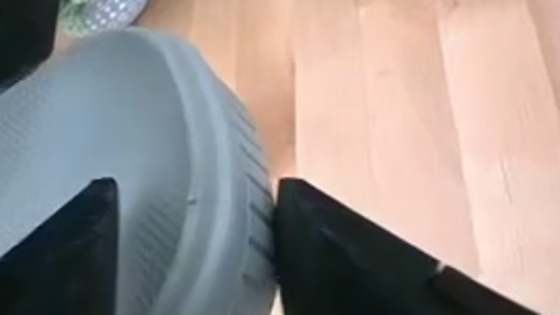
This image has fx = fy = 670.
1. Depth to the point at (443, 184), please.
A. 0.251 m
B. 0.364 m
B.
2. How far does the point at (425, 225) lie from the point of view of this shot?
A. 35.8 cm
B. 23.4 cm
A.
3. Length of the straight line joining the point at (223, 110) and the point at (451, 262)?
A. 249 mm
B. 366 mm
A.
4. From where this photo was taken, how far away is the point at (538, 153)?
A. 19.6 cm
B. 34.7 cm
B.
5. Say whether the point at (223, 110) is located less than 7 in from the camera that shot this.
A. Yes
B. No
A.
